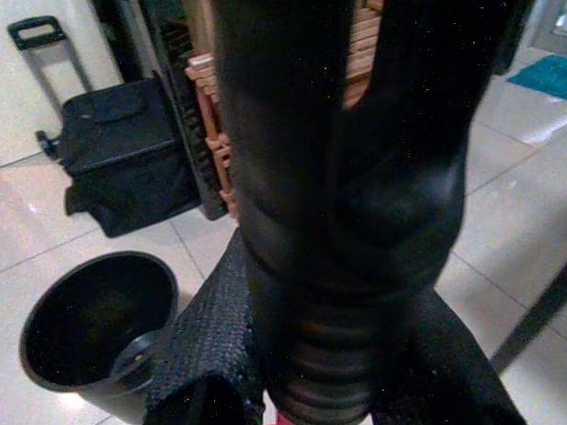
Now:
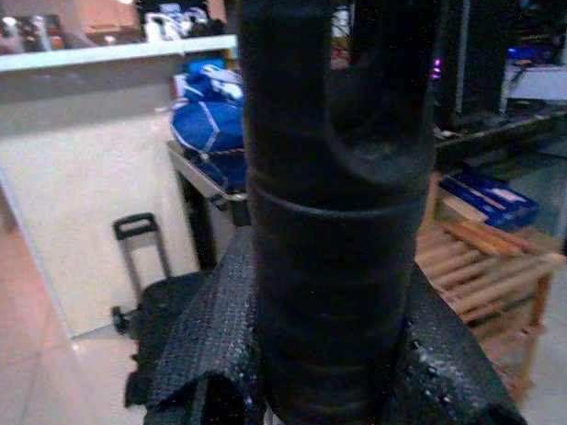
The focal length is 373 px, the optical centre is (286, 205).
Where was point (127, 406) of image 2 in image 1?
[68, 214]
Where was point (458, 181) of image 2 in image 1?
out of view
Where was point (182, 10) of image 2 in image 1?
out of view
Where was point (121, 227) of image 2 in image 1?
[21, 34]
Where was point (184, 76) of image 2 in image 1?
out of view
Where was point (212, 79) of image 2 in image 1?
out of view
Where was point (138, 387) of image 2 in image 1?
[76, 198]
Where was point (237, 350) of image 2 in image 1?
on the gripper
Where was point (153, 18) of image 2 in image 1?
out of view
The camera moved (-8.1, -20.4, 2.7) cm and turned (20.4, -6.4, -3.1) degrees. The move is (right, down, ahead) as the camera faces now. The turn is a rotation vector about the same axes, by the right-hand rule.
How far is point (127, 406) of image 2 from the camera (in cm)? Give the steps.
Same point in image 1: (68, 214)
Lens distortion: small
Corrected for the turn = (68, 214) rotated by (-20.4, 6.4, 3.1) degrees = (105, 338)
Shift in y = 338 - 406 = -68 px
Pixels from centre = 338 - 205 = 133 px
Depth = (focal length · move down - pixels from centre · move ahead) / shift = (373 · (-20.4) - 133 · 2.7) / (-68) = (-7609.2 - 359.1) / (-68) = -7968.3 / (-68) = 117.2 cm
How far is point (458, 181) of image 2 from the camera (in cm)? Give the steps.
Same point in image 1: out of view, so can't triangulate
Estimated depth ≈ 123.5 cm
